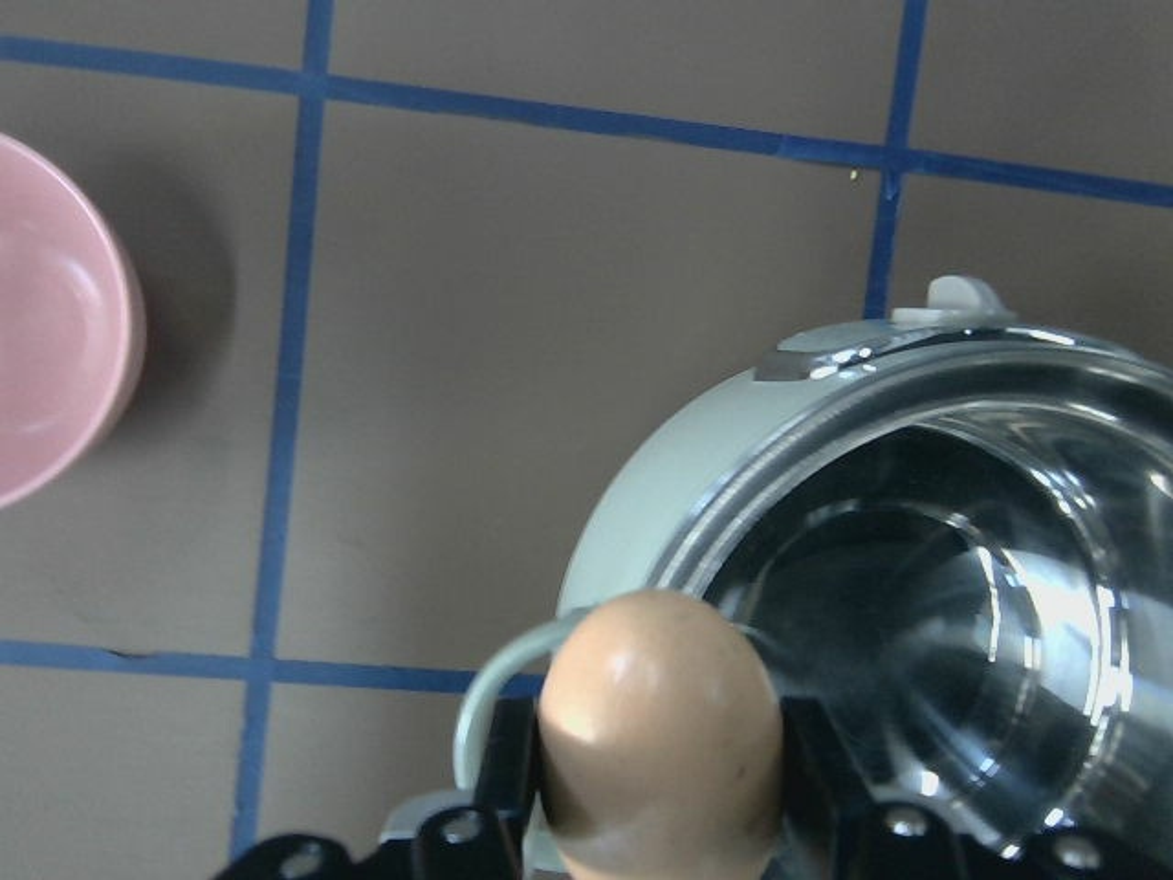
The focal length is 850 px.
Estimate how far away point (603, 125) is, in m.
0.35
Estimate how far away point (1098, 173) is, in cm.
36.8
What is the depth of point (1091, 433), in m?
0.27
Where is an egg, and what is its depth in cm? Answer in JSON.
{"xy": [657, 704], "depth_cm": 13.8}
